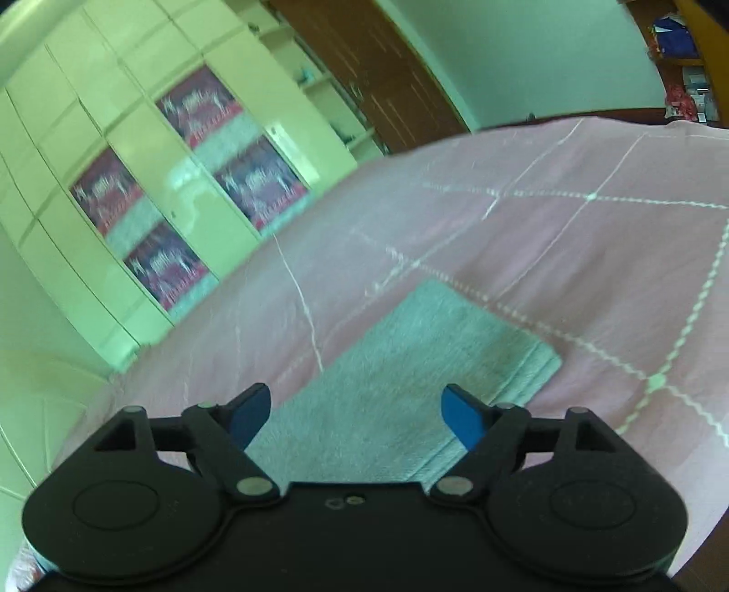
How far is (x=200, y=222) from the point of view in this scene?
1.726 m

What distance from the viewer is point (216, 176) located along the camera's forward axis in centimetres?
167.9

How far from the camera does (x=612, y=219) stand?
0.715 feet

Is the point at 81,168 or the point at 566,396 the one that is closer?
the point at 566,396

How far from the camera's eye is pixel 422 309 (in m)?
0.248

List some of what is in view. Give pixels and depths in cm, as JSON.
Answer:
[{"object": "pants", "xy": [410, 364], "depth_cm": 21.2}]

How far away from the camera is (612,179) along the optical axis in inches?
9.81

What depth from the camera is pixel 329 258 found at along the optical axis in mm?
534

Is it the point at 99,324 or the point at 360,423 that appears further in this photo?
the point at 99,324

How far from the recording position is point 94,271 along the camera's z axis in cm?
157.9

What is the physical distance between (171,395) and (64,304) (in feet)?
5.818

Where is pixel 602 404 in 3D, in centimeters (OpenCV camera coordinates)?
(13.0, 4.9, 14.2)

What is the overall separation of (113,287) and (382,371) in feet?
6.729

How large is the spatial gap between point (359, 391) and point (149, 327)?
200.9 centimetres

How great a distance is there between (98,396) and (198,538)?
1.662 metres

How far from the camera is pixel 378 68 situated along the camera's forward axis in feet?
6.787

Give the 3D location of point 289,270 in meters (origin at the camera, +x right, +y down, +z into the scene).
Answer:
(-0.131, -0.079, 0.646)

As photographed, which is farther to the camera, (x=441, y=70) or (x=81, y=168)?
(x=441, y=70)
